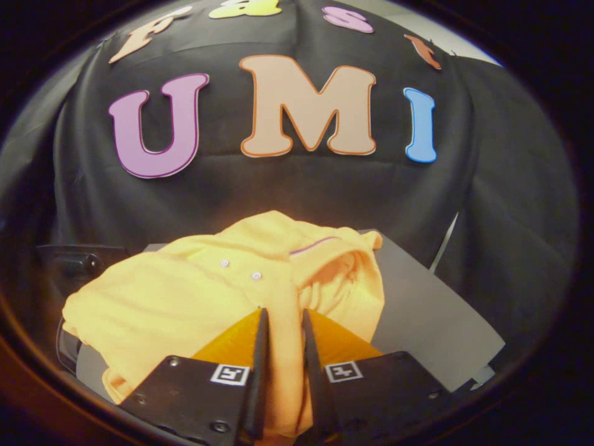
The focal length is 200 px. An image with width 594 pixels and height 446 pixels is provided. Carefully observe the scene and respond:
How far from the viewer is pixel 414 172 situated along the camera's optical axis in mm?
524

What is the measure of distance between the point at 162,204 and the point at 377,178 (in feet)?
1.894

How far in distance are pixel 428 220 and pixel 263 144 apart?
599 millimetres

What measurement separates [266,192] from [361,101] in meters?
0.354

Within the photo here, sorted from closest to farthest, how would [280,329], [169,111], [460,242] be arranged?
[280,329] → [169,111] → [460,242]

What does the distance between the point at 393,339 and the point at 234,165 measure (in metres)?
0.453

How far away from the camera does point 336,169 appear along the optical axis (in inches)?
18.55

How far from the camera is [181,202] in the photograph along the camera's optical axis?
456mm

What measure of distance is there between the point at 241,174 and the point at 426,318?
1.482ft

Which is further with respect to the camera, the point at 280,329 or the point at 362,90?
the point at 362,90

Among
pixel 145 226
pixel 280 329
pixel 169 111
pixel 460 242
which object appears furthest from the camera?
pixel 460 242

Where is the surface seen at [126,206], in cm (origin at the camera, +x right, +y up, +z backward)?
(-48.0, 6.1, -42.2)

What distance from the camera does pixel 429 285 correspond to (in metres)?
0.176

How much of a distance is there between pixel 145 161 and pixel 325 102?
0.464 meters

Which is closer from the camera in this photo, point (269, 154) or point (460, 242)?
point (269, 154)

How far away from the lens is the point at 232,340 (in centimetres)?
8.5

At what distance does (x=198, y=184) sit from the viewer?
44.0 cm

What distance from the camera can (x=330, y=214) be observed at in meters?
0.524

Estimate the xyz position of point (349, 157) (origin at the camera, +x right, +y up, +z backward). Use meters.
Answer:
(0.129, 0.184, -0.459)

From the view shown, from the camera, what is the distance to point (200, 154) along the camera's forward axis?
40.3 centimetres

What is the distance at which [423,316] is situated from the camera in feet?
0.444

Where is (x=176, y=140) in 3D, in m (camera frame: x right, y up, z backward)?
(-0.276, 0.225, -0.374)

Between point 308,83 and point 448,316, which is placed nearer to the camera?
point 448,316
